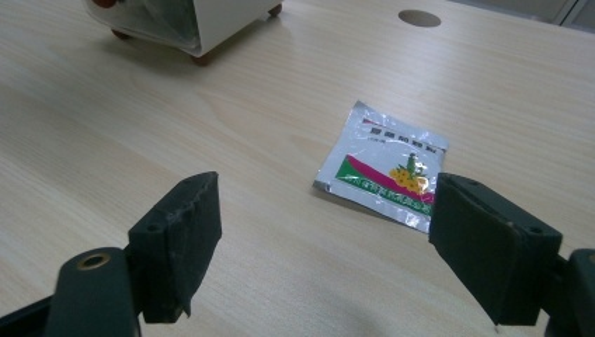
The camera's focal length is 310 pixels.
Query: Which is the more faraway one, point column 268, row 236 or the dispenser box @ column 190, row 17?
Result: The dispenser box @ column 190, row 17
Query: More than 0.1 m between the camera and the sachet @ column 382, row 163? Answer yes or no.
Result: Yes
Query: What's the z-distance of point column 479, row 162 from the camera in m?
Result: Approx. 0.201 m
